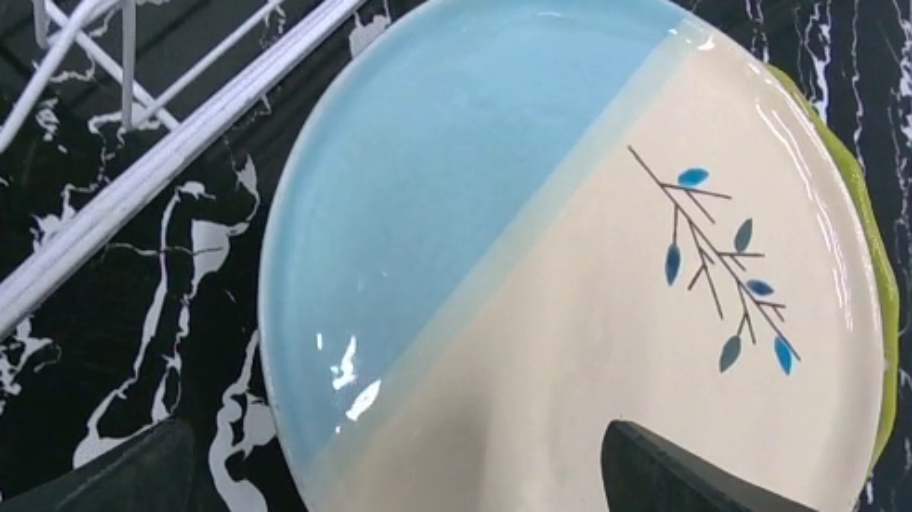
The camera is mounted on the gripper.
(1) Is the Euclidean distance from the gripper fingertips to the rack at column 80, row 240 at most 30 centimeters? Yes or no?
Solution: Yes.
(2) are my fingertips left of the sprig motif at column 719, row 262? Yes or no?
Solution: Yes.
